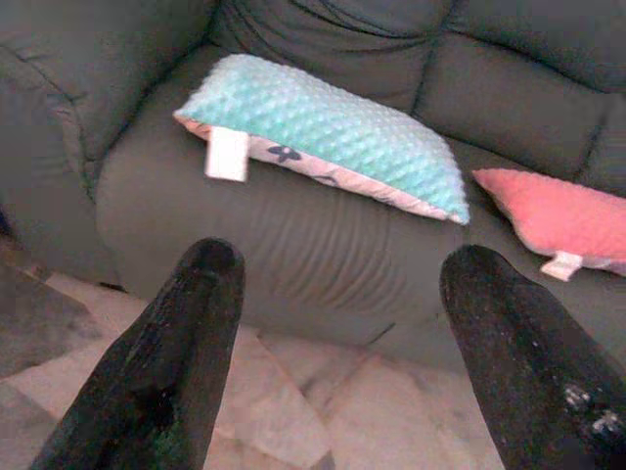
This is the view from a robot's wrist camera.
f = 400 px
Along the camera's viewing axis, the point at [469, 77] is 91 centimetres out.
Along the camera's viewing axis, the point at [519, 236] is 64 centimetres out.
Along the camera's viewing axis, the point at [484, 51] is 92 centimetres out.
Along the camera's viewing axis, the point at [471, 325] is 8 centimetres out.
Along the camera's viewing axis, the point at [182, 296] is 7 centimetres out.
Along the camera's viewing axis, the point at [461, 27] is 90 centimetres out.
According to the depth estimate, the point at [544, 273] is 64 centimetres from the camera.
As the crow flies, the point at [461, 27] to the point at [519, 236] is 54 centimetres.
